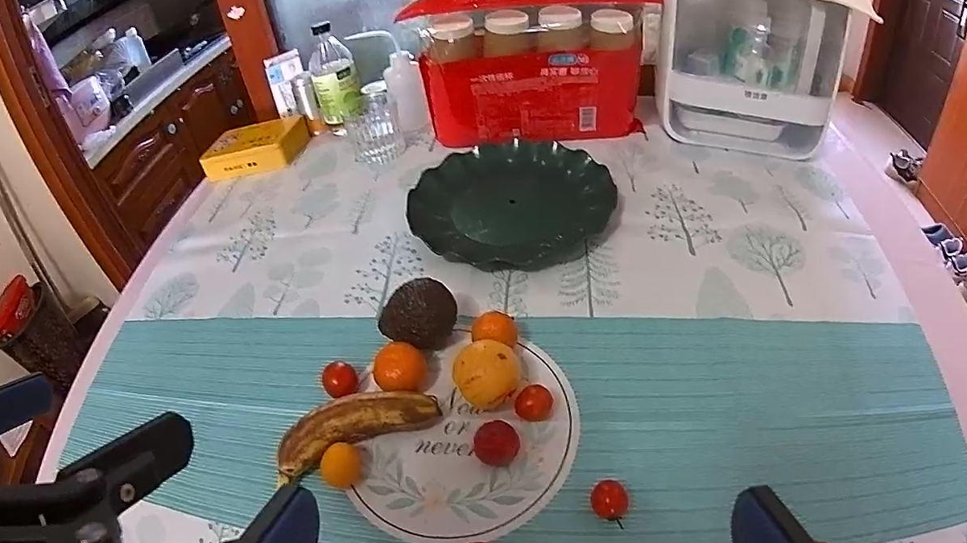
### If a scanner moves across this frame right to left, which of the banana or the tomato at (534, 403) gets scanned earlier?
the tomato

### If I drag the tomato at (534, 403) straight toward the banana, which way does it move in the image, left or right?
left

